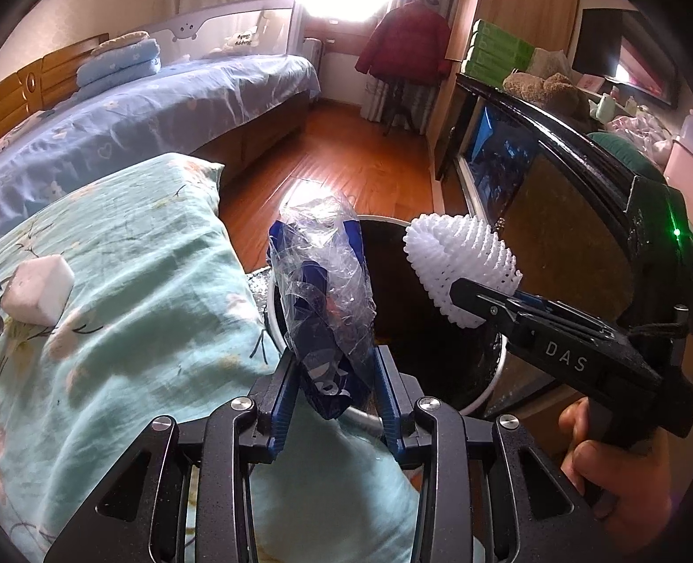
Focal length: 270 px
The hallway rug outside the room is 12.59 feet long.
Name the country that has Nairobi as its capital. Nairobi is the capital of Kenya.
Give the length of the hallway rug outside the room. 12.59 feet
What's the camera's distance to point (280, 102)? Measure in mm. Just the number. 1051
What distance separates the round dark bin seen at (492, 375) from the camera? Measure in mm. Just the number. 177
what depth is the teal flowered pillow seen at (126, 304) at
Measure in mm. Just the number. 135
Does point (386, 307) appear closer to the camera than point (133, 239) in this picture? no
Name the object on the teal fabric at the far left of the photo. It is a white block with rounded edges.
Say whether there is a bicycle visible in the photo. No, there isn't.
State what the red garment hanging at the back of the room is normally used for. Keeping warm.
